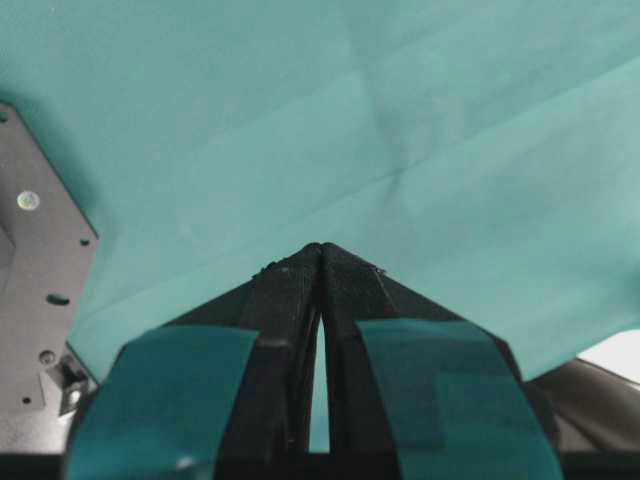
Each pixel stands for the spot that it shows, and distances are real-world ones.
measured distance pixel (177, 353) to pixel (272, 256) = 32.9 cm
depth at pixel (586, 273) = 51.1 cm
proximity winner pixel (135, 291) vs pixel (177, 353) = pixel (177, 353)
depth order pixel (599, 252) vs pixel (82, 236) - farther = pixel (599, 252)
